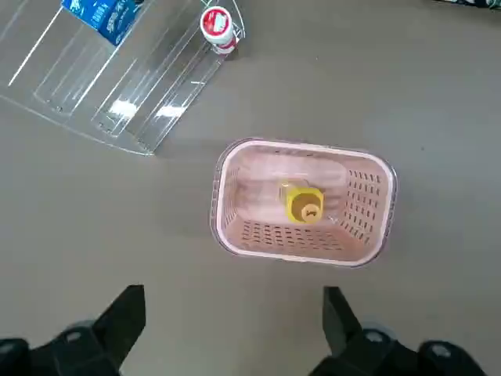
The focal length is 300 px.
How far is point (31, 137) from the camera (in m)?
0.655
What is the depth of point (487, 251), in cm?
69.4
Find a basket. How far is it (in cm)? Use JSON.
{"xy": [251, 225], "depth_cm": 64.4}
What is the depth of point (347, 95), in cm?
64.5
